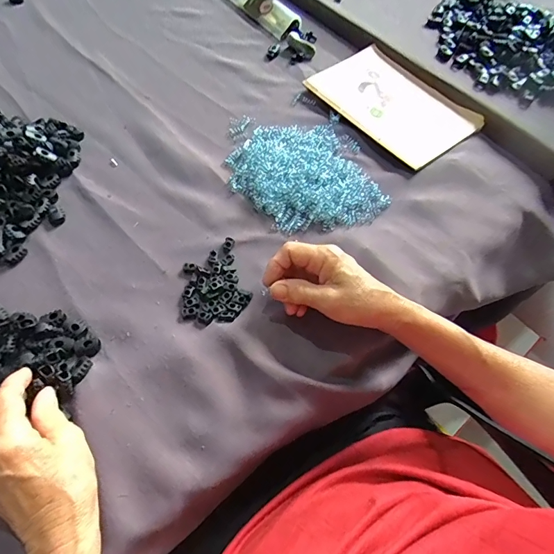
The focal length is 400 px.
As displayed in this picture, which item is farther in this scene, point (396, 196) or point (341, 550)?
point (396, 196)

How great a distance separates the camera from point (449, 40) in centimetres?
59.4

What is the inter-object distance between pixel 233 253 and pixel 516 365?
0.931ft

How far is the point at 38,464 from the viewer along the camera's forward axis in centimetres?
26.2

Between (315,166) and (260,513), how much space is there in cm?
36.8

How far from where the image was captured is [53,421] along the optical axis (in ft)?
0.98

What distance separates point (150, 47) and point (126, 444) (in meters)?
0.56

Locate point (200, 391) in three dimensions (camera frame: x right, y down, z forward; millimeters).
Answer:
(-66, 99, 348)

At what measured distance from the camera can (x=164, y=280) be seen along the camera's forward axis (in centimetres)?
41.0

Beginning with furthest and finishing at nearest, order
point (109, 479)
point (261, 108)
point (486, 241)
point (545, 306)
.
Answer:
point (545, 306)
point (261, 108)
point (486, 241)
point (109, 479)

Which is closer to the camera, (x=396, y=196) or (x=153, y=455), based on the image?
(x=153, y=455)

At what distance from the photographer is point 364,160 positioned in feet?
1.68

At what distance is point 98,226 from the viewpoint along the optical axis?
0.44 meters

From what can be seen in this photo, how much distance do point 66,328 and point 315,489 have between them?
267 millimetres

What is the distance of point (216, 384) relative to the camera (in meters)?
0.35

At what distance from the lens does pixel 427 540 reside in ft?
0.90

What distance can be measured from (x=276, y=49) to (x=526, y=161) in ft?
1.27

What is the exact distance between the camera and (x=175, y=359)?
0.36 m

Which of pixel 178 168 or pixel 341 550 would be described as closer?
pixel 341 550

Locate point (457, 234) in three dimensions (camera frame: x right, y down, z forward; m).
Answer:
(0.205, -0.048, 0.457)

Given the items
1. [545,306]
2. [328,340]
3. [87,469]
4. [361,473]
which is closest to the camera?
[87,469]

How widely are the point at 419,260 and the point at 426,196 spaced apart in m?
0.09

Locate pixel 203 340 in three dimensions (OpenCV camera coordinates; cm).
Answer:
(-6.8, 5.8, 36.9)
